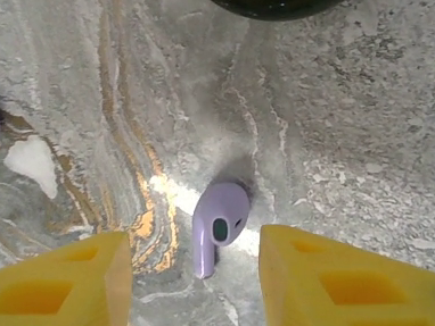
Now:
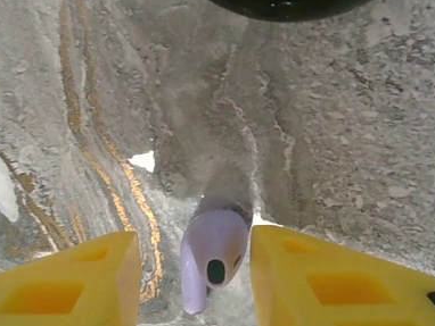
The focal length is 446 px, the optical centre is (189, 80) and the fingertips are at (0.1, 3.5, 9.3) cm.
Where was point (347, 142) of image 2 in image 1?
[331, 125]
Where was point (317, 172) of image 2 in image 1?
[306, 151]
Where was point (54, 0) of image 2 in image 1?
[96, 9]
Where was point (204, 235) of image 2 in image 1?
[212, 207]
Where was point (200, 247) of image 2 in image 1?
[209, 217]
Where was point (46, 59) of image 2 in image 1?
[87, 57]
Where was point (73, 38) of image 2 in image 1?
[110, 39]
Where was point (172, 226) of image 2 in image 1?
[186, 201]
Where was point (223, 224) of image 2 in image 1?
[228, 197]
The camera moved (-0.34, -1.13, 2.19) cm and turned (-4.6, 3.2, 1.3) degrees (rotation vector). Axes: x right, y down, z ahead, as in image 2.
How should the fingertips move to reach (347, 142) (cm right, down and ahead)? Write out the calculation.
In image 1: (331, 125)
Lens distortion: small
Corrected for the turn = (331, 125) rotated by (4.6, -3.2, -1.3) degrees = (304, 86)
Parallax in y = 86 - 142 = -56 px
Pixels from centre = 86 - 80 = 6 px
Depth = (focal length · move down - pixels from centre · move ahead) / parallax = (446 · (-1.13) - 6 · 2.19) / (-56) = (-503.98 - 13.14) / (-56) = -517.12 / (-56) = 9.2 cm
Right of the camera = (x - centre x) · depth / focal length = (347 - 189) · 9.2 / 446 = 3.3 cm
Down from the camera = (y - centre y) · depth / focal length = (142 - 80) · 9.2 / 446 = 1.3 cm
From the fingertips = (right, down, depth) - fingertips = (3.3, 1.3, 9.2) - (0.1, 3.5, 9.3) = (3.2, -2.2, -0.1) cm
Between the fingers? no
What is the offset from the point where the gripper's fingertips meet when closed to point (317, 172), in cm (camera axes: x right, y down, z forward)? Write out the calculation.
In image 1: (306, 151)
Lens distortion: small
Corrected for the turn = (306, 151) rotated by (4.6, -3.2, -1.3) degrees = (280, 112)
Parallax in y = 112 - 172 = -60 px
Pixels from centre = 112 - 80 = 32 px
Depth = (focal length · move down - pixels from centre · move ahead) / parallax = (446 · (-1.13) - 32 · 2.19) / (-60) = (-503.98 - 70.08) / (-60) = -574.06 / (-60) = 9.6 cm
Right of the camera = (x - centre x) · depth / focal length = (317 - 189) · 9.6 / 446 = 2.8 cm
Down from the camera = (y - centre y) · depth / focal length = (172 - 80) · 9.6 / 446 = 2.0 cm
From the fingertips = (right, down, depth) - fingertips = (2.8, 2.0, 9.6) - (0.1, 3.5, 9.3) = (2.7, -1.5, 0.3) cm
Between the fingers? maybe
